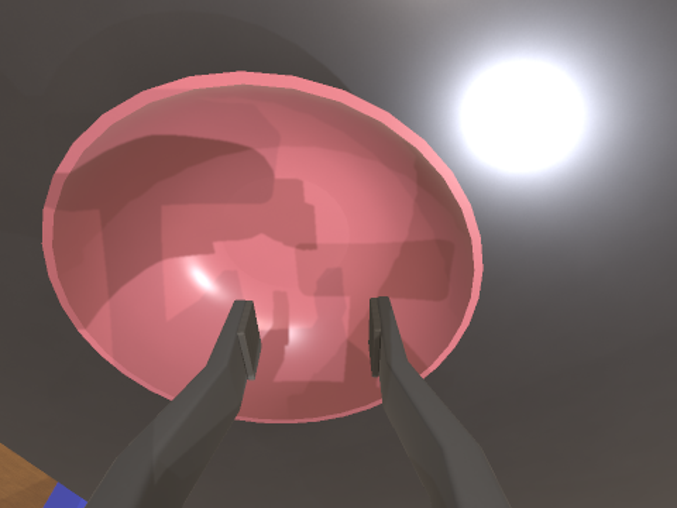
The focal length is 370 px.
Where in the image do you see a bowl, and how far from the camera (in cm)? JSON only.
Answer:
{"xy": [263, 234], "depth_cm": 17.3}

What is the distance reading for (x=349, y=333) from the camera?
0.189m

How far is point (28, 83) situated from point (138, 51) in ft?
0.149

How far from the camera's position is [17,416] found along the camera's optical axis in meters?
0.252

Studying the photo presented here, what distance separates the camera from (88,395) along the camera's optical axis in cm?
24.1

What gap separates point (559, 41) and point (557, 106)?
24 millimetres

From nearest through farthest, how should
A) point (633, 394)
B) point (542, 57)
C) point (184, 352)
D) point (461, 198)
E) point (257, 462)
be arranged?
point (461, 198), point (542, 57), point (184, 352), point (633, 394), point (257, 462)

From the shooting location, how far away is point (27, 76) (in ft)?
0.456

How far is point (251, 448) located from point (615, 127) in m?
0.296

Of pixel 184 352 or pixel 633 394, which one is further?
pixel 633 394

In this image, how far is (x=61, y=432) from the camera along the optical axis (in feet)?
0.862

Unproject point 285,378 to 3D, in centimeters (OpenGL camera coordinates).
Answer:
(-2.7, -6.3, -18.7)

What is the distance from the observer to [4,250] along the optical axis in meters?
0.180

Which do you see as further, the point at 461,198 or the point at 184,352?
the point at 184,352

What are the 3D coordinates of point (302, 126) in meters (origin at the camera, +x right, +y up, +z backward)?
(-0.013, 0.047, -0.135)

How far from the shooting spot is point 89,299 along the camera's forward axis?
0.467 ft

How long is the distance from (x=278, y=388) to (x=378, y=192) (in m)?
0.108

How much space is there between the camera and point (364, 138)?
0.131m
